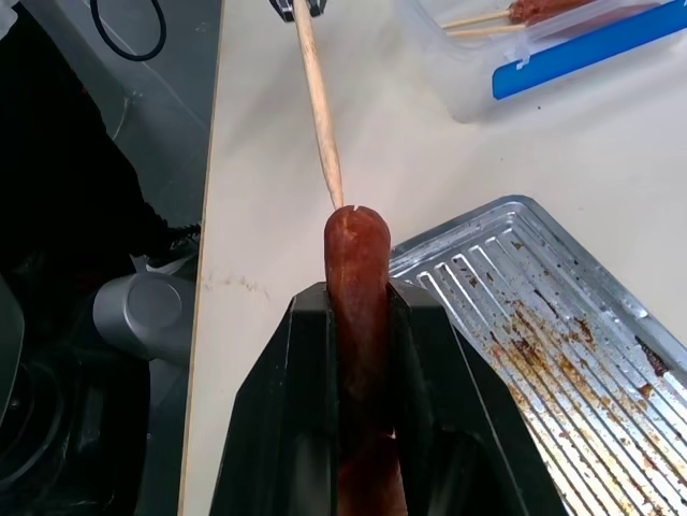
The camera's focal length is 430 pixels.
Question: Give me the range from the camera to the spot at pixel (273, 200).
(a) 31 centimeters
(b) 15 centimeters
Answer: a

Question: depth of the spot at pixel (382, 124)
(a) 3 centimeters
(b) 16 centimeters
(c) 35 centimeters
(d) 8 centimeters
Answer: c

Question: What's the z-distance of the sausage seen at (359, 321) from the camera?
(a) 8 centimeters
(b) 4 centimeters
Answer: a

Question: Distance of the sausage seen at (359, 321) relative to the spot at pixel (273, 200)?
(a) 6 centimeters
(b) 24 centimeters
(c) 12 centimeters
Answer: b

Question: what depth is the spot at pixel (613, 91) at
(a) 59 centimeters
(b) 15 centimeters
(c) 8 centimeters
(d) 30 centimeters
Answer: d

